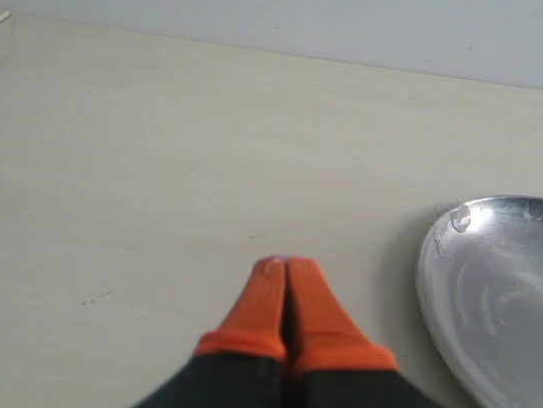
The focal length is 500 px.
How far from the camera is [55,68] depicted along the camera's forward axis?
54.1 cm

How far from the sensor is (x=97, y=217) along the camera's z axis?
372mm

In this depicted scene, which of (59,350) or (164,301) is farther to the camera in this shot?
(164,301)

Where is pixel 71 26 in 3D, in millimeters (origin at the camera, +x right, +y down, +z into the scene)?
(-254, -225, 629)

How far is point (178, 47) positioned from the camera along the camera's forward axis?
24.47 inches

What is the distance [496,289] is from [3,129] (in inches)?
16.64

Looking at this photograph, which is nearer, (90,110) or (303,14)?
(90,110)

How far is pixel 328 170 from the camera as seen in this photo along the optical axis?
1.475ft

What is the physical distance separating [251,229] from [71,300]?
0.130 m

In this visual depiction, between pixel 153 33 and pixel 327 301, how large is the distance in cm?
62.1

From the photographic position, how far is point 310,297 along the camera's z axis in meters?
0.097

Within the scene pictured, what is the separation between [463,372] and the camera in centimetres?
28.8

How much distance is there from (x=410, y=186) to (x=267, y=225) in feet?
0.472

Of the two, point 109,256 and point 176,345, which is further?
point 109,256

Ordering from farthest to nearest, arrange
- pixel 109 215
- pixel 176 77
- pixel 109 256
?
pixel 176 77, pixel 109 215, pixel 109 256

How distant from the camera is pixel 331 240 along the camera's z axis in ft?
1.245

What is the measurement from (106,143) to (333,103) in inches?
9.81

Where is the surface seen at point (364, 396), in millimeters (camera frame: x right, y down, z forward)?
(12, 25, 69)

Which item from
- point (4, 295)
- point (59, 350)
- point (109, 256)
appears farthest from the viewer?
point (109, 256)

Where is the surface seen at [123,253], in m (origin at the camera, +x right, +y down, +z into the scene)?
(-0.101, 0.033, 0.348)

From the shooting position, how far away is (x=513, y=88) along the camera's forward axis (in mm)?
641

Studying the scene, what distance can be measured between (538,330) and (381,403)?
1.035 feet

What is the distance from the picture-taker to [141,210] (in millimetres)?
383
